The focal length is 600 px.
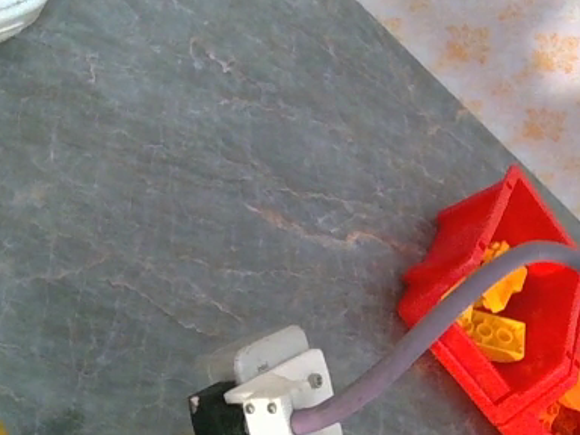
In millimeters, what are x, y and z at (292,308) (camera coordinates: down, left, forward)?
(62, -2, 402)

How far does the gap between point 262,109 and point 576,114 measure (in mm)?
419

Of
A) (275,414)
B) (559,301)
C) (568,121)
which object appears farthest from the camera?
(568,121)

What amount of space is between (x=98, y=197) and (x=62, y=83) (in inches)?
2.96

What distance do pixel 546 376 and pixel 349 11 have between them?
1.273 feet

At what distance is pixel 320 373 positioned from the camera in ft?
0.67

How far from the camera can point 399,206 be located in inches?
20.59

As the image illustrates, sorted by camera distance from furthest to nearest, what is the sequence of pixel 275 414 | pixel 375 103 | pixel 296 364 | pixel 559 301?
pixel 375 103
pixel 559 301
pixel 296 364
pixel 275 414

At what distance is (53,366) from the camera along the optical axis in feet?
0.96

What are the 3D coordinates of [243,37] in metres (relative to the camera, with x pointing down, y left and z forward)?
(-0.146, 0.037, 0.483)

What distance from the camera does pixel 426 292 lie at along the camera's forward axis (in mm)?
425

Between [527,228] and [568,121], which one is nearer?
[527,228]

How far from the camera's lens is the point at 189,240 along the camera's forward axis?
37.2 cm

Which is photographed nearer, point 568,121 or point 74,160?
point 74,160

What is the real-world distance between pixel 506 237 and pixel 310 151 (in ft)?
0.69

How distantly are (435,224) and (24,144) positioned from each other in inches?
14.16

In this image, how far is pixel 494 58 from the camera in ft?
2.16

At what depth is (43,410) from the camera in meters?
0.28

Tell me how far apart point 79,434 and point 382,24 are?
0.51 m

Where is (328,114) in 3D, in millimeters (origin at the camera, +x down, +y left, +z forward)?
(-89, -33, 512)

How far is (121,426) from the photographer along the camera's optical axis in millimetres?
301

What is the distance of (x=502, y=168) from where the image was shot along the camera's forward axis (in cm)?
67.5

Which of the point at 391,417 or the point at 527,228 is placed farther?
the point at 527,228
